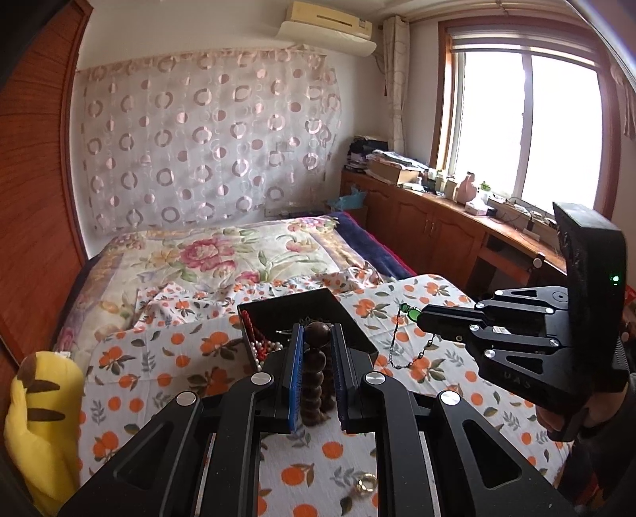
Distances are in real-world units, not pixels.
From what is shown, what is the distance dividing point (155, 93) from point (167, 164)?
24.47 inches

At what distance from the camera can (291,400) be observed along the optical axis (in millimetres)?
71

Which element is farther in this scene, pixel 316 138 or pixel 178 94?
pixel 316 138

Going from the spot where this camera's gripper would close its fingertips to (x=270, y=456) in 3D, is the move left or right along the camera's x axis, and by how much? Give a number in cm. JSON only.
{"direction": "left", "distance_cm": 4.5}

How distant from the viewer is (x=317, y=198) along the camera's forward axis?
2234mm

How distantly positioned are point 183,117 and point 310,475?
2096 mm

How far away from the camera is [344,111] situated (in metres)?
1.91

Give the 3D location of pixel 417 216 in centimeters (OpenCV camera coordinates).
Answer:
(68.7, -36.8, 155.4)

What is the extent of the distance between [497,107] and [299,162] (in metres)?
1.74

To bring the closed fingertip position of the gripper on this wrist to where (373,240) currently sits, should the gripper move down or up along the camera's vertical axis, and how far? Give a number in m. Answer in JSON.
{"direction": "up", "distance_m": 0.197}

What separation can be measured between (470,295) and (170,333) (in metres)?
1.60

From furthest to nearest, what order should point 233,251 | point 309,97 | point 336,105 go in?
point 336,105
point 309,97
point 233,251

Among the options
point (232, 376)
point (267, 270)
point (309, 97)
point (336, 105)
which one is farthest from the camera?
point (336, 105)

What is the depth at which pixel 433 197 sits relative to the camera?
4.966 feet

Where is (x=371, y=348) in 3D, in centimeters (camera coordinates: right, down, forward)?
(6.0, 8.6, 25.6)

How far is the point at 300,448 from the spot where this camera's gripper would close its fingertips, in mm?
159

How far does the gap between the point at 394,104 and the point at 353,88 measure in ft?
1.39

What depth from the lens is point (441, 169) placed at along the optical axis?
1742 millimetres

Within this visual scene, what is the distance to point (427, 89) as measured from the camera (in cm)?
150.3

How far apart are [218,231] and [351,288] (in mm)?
822

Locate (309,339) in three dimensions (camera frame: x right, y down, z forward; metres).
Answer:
(-0.004, 0.034, 0.118)

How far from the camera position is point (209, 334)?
0.31m

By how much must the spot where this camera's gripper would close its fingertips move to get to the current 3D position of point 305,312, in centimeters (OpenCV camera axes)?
(-1.6, 2.3, 20.3)

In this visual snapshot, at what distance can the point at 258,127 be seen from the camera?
5.586 ft

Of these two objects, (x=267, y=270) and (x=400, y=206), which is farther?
(x=400, y=206)

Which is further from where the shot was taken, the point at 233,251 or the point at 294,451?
the point at 233,251

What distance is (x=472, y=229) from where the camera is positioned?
1178 millimetres
